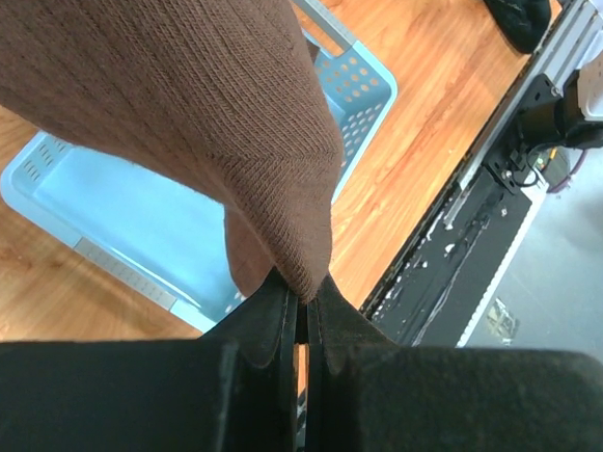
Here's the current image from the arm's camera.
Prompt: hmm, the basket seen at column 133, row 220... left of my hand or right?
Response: left

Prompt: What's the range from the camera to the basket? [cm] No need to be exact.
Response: 40

